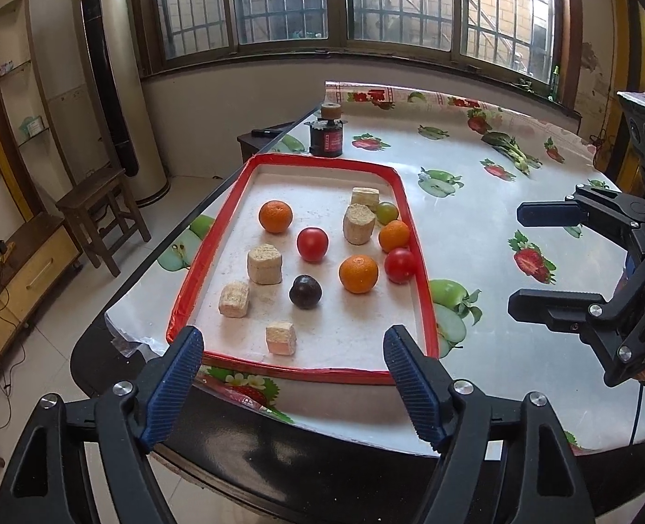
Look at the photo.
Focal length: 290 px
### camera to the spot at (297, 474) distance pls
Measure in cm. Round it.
14

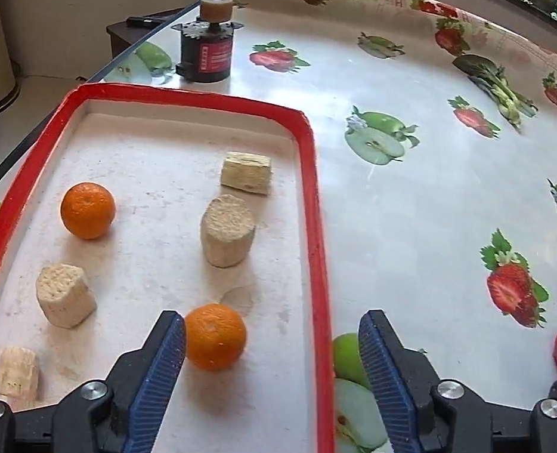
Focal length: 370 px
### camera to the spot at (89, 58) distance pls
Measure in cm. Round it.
154

